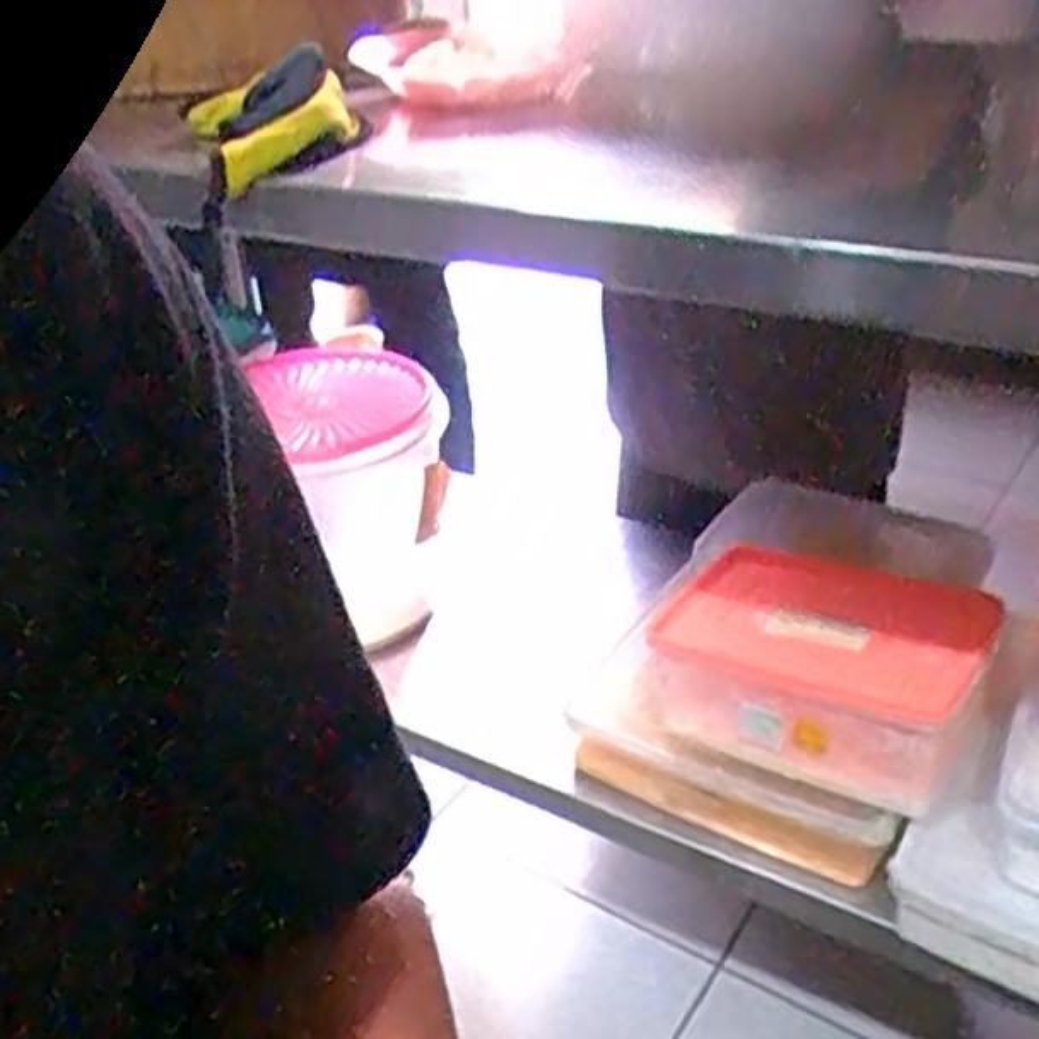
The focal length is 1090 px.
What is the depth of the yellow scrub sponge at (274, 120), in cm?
73.7
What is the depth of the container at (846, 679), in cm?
88.2
